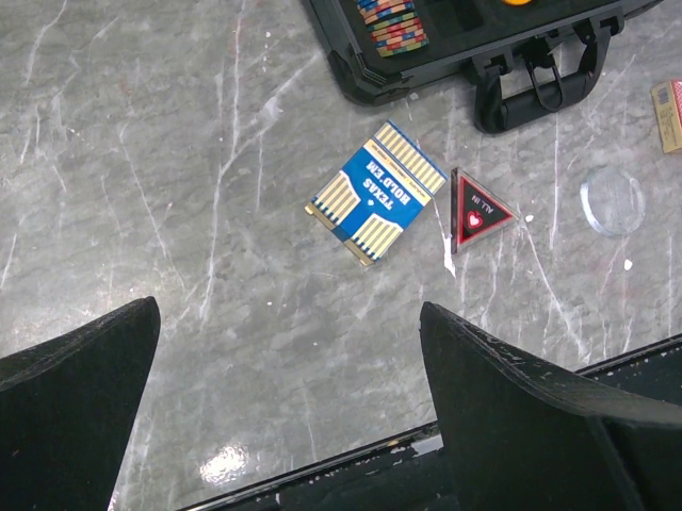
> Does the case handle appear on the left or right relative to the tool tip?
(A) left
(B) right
B
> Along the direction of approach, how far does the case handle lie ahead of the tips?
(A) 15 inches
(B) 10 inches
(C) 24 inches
B
